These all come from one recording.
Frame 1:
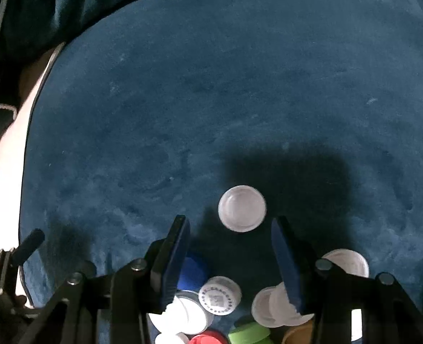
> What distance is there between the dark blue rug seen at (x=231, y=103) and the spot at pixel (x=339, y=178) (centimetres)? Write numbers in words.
Eleven centimetres.
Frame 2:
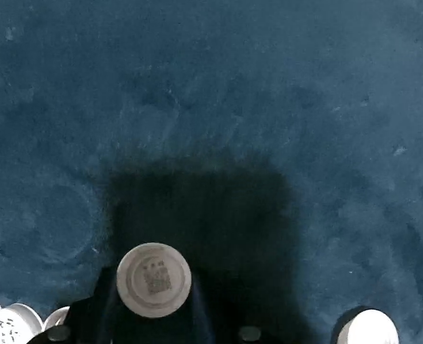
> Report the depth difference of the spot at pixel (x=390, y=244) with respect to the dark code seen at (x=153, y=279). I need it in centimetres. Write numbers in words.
Four centimetres.
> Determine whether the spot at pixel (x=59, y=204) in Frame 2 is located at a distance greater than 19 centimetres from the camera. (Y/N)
N.
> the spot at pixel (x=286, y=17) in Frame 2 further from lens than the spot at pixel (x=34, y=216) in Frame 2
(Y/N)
Y.
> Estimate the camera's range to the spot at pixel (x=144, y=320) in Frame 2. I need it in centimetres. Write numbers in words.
Thirteen centimetres.
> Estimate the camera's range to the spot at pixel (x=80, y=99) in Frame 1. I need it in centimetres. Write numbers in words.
Twenty-six centimetres.
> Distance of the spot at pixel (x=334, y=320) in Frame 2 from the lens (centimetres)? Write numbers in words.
Fourteen centimetres.
